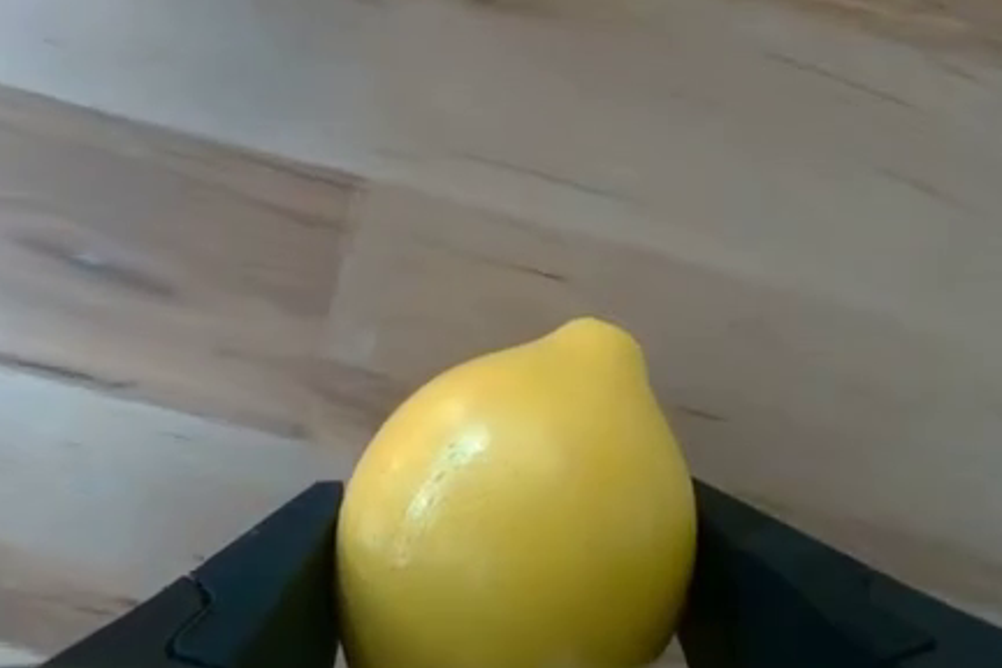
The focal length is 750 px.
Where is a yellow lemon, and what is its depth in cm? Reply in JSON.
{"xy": [516, 516], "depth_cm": 8.3}
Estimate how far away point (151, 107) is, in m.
0.122
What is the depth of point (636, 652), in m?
0.086
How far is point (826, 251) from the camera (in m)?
0.129
